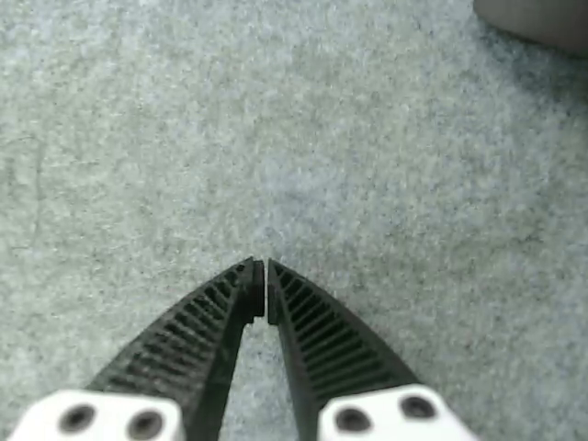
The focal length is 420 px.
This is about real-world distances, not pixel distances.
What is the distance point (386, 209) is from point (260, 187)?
1.65 inches

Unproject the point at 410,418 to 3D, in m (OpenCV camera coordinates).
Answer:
(0.022, 0.036, 0.075)

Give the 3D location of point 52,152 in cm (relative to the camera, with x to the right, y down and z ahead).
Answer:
(-8.1, -2.1, 14.4)

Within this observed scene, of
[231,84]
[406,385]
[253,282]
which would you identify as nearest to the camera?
[406,385]

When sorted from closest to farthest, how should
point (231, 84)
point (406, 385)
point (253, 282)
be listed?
point (406, 385), point (253, 282), point (231, 84)

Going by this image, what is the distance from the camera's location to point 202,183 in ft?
0.460

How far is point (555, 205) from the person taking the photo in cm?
13.4

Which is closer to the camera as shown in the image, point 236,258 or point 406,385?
point 406,385

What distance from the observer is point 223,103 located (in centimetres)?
14.1

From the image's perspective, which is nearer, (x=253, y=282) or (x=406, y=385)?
(x=406, y=385)

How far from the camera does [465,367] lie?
13.1 cm

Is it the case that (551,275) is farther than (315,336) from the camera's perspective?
Yes

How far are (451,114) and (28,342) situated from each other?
15.9cm

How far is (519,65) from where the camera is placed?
0.137 m

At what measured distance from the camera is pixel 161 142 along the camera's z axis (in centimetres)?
14.2

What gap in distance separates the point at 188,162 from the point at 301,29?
5.9cm

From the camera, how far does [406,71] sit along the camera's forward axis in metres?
0.139

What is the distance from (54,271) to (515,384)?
6.04 inches

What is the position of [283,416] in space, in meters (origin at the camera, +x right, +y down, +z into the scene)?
(-0.002, 0.064, 0.133)

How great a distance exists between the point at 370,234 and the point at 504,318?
0.049m

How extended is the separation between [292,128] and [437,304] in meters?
0.074

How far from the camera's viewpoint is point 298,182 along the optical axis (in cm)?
13.8

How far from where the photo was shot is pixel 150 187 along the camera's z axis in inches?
5.56
